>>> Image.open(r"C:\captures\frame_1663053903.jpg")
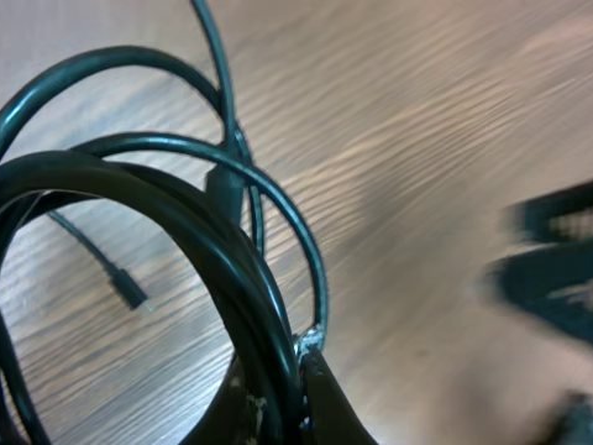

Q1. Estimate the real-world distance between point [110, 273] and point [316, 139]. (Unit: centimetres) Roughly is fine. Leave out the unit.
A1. 20

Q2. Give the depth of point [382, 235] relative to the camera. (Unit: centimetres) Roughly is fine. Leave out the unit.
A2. 38

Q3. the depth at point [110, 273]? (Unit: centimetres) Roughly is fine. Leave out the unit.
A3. 28

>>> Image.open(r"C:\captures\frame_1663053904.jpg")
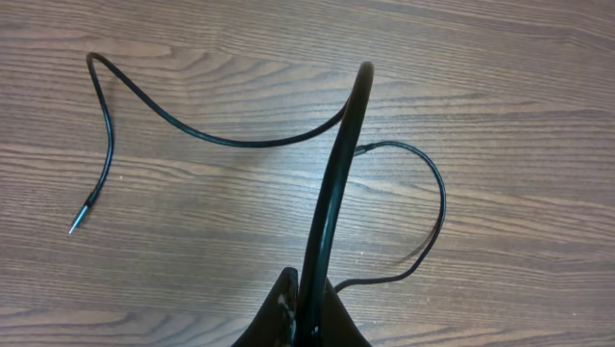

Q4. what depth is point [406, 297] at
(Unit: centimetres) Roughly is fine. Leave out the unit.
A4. 36

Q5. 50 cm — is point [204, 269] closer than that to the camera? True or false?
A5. True.

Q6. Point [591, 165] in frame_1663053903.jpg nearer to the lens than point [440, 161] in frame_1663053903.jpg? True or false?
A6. False.

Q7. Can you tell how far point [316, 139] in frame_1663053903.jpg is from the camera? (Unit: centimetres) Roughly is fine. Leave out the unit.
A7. 36

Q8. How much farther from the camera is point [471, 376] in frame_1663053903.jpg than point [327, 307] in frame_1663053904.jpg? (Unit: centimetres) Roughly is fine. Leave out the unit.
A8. 34

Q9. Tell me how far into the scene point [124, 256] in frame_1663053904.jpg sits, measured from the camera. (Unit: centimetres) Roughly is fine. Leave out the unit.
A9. 32

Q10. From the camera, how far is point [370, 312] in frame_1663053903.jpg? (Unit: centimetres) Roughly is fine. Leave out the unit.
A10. 36

